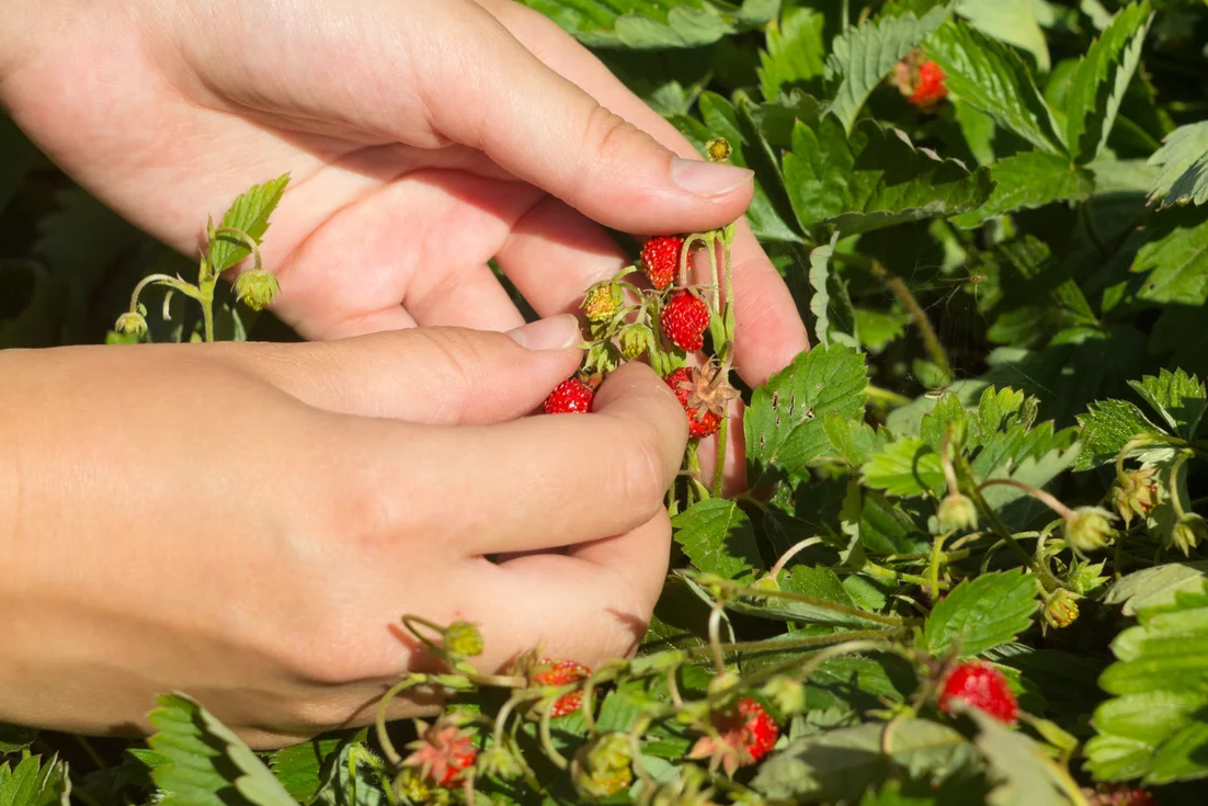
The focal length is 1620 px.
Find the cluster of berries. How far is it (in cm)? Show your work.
Pixel: (640, 337)
Edges: (641, 247), (692, 438)
Size in the image = √((692 − 641)² + (438 − 247)²) = 198 px
True size ≈ 4.0 cm
Distance = focal length × true size ÷ size in the image = 1620 × 4.0 ÷ 198 = 32.7 cm
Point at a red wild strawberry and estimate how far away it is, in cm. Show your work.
Pixel: (739, 737)
Edges: (692, 759), (772, 717)
Size in the image = √((772 − 692)² + (759 − 717)²) = 90 px
True size ≈ 1.4 cm
Distance = focal length × true size ÷ size in the image = 1620 × 1.4 ÷ 90 = 25.2 cm
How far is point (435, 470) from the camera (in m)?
0.27
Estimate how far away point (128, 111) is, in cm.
36.3
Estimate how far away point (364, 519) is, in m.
0.26
